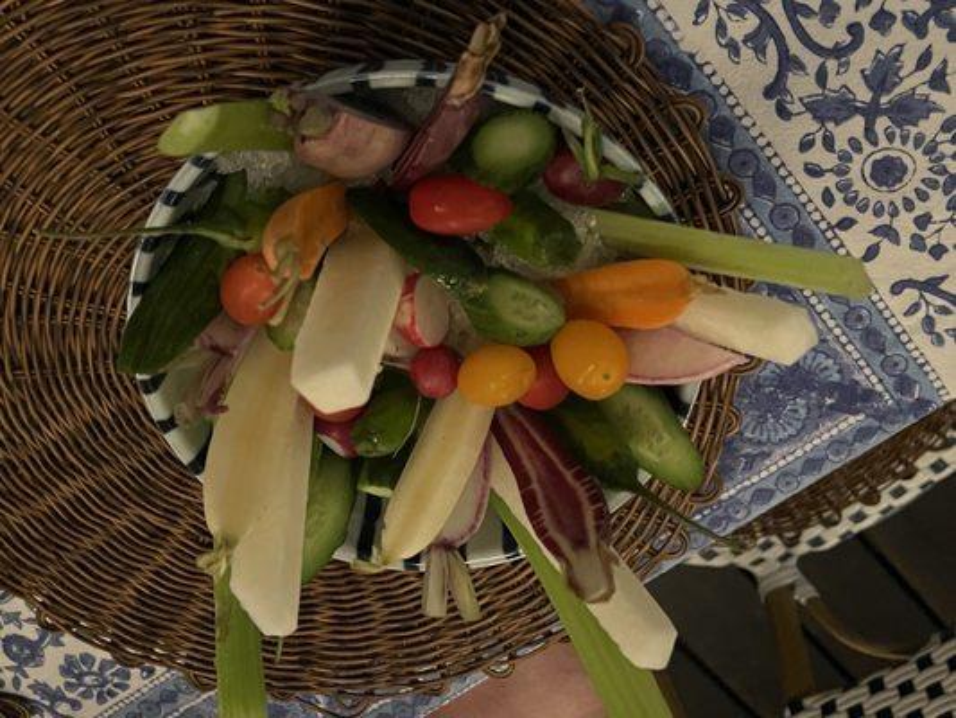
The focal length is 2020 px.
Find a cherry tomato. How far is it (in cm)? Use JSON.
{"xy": [456, 205], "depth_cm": 71.4}
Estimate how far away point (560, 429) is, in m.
0.782
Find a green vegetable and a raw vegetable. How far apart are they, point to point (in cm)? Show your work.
Green vegetable: at (734, 253), depth ≈ 73.7 cm
Raw vegetable: at (260, 489), depth ≈ 74.3 cm
Offset in the image plane ≈ 19.3 cm
Depth offset = 74.3 − 73.7 = 0.6 cm
Straight-line distance = √(offset in the image plane² + depth offset²) = √(19.3² + 0.6²) = 19.3 cm
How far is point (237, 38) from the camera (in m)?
0.733
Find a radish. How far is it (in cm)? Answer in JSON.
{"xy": [447, 550], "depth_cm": 79.9}
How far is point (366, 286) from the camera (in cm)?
72.0
